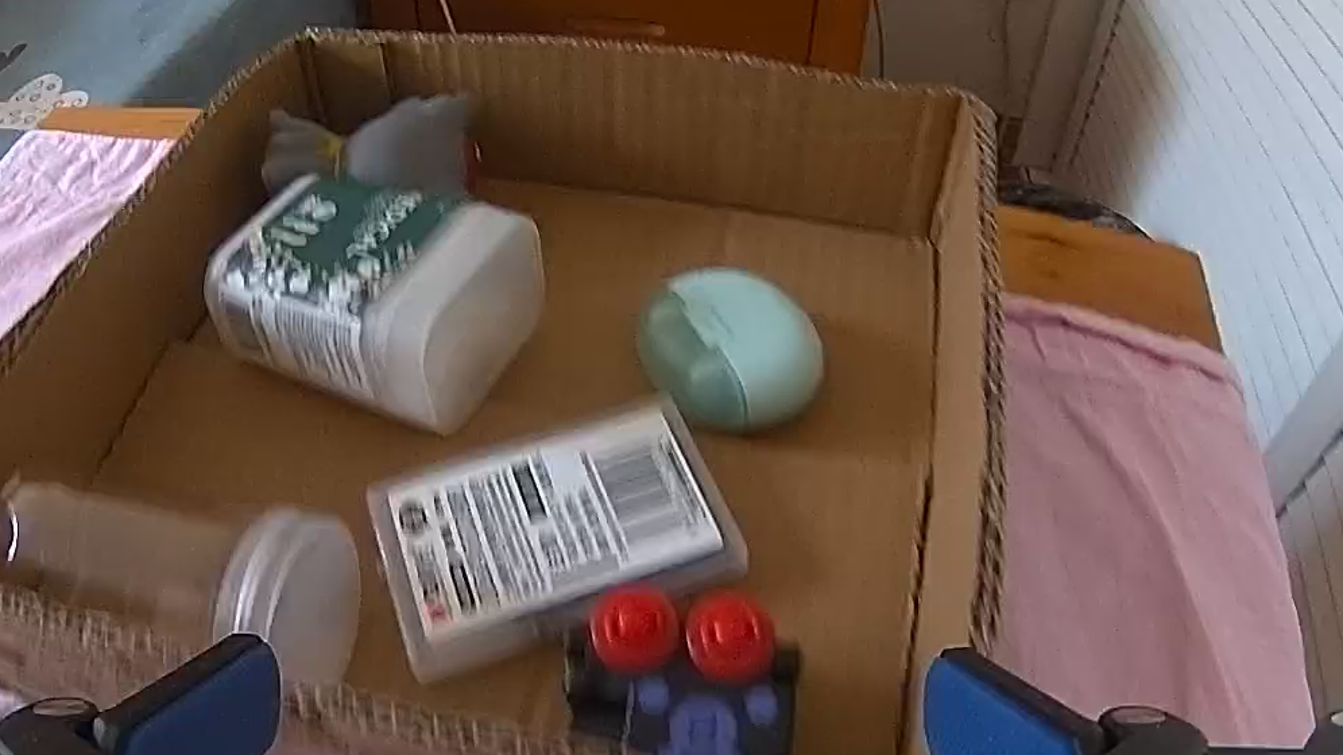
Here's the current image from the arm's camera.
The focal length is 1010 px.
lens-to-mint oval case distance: 280 millimeters
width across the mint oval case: 57 millimeters
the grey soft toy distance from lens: 324 millimeters
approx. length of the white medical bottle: 95 millimeters
